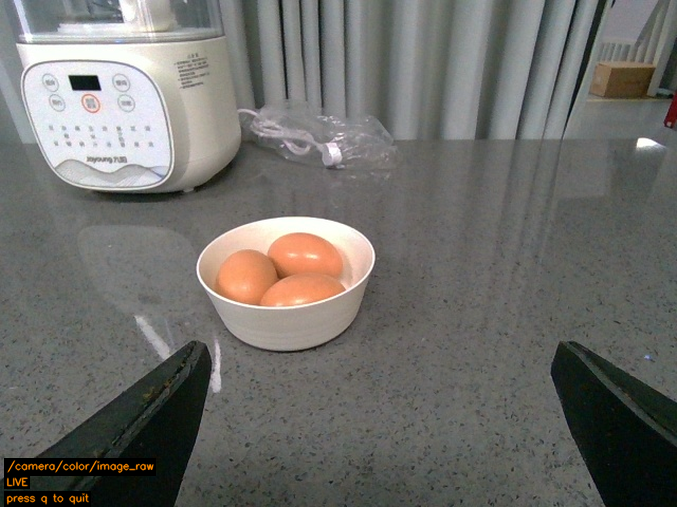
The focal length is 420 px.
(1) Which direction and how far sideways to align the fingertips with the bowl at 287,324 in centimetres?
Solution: 3.9 cm left.
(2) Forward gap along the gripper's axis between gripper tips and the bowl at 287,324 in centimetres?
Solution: About 12.0 cm.
